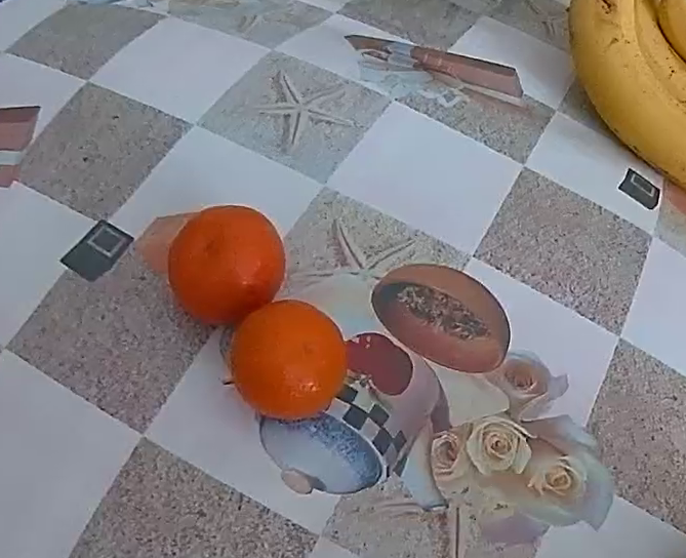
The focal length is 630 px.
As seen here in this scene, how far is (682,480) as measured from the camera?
7.83 inches

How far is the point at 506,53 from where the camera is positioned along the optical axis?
0.330 metres

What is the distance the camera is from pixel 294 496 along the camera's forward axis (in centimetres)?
18.5

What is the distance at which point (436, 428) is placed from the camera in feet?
0.661

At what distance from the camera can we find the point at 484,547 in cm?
18.1

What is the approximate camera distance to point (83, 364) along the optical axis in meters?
0.203

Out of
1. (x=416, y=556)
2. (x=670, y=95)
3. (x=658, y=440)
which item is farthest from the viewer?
(x=670, y=95)

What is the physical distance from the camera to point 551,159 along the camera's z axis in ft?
0.912

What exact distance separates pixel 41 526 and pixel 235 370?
0.262 ft

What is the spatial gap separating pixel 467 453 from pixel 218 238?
10.6cm

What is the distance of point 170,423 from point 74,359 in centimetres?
4.3

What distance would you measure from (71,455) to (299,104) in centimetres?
17.5

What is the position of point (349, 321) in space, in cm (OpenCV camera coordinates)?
(0.2, 1.5, 22.1)

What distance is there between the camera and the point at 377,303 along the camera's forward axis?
8.91 inches

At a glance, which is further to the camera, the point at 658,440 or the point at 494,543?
the point at 658,440

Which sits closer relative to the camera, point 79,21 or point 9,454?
point 9,454

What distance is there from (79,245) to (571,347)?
19.1 centimetres

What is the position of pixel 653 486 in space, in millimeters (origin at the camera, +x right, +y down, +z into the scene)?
(112, 71, 197)

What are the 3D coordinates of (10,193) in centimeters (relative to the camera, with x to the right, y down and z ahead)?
(-14.0, -4.4, 24.1)

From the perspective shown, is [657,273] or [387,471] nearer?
[387,471]

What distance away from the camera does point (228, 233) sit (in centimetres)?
19.7

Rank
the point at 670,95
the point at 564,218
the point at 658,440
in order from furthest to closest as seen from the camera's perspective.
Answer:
the point at 670,95, the point at 564,218, the point at 658,440

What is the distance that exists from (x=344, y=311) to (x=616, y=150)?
0.563 ft
